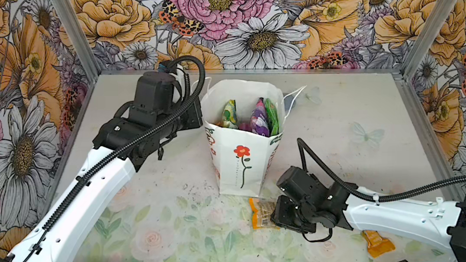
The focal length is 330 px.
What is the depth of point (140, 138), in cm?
48.3
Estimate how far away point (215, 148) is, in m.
0.788
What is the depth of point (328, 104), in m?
1.145
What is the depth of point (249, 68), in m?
1.270
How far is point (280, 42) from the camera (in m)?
1.169
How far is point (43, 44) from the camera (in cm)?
94.7
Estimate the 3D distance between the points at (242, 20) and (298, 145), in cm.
53.8
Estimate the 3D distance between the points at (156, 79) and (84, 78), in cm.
77.4
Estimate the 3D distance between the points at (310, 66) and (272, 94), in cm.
46.5
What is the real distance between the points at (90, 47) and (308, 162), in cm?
84.9
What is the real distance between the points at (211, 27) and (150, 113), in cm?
63.2
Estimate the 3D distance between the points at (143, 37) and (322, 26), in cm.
61.7
